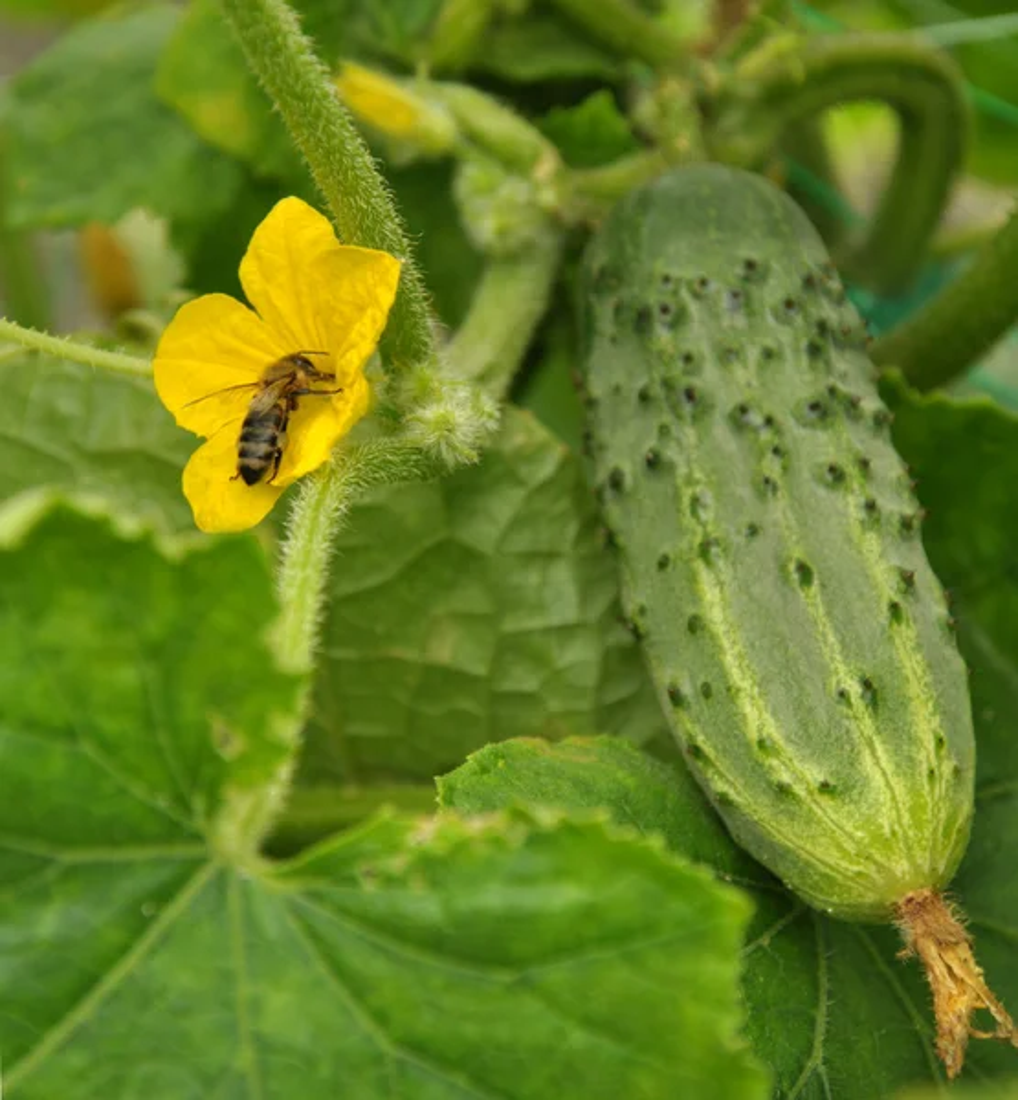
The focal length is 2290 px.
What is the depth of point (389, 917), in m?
0.188
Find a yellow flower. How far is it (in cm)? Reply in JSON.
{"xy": [250, 341], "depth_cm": 22.2}
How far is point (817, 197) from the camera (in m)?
0.322
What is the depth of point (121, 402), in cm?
25.7
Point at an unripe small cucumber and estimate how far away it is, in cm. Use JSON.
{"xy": [776, 545], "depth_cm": 22.5}
